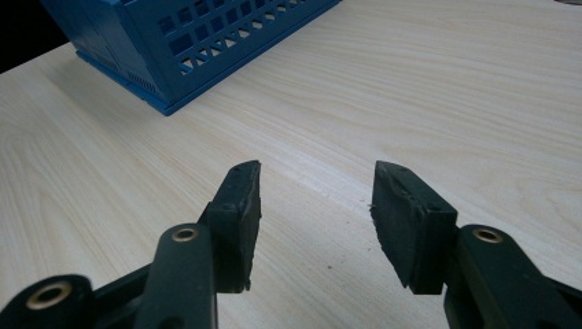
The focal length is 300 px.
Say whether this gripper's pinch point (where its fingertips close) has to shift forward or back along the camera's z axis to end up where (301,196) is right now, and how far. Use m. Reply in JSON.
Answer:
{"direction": "forward", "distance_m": 0.070}

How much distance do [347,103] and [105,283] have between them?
0.658ft

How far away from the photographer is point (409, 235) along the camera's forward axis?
0.250 ft

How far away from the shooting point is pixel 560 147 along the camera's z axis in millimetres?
175

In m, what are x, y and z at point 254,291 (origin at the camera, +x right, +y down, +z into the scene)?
(-0.018, 0.064, 0.149)

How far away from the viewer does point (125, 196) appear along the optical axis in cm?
20.8

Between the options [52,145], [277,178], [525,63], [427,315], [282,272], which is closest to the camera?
[427,315]

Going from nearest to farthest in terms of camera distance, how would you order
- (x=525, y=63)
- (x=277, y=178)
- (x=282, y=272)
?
(x=282, y=272) → (x=277, y=178) → (x=525, y=63)

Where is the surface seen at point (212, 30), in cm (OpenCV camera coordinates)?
(-7.0, -11.8, 26.4)

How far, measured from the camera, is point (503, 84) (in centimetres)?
22.0

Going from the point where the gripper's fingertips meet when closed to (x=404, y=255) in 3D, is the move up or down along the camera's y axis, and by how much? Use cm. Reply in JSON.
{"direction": "down", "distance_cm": 1.8}

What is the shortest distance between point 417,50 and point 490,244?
0.250 metres

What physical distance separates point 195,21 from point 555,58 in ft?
0.943

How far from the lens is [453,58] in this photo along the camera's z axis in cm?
25.2

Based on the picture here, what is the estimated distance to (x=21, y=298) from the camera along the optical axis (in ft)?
0.172

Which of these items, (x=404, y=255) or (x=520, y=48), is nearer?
(x=404, y=255)

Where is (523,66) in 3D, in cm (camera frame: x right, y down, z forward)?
(18.1, -7.6, 22.9)

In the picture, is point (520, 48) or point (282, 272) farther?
point (520, 48)

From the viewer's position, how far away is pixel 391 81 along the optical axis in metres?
0.245

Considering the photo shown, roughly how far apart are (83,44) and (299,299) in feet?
1.251

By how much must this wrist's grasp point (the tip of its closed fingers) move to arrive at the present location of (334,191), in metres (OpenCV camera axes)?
(0.018, 0.010, 0.070)

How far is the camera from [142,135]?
0.253 metres

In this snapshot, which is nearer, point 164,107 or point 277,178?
point 277,178

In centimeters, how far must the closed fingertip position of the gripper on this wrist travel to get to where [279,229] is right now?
6.7

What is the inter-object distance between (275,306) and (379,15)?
316 millimetres

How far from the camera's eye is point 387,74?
0.252 meters

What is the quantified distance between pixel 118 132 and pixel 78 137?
0.040 meters
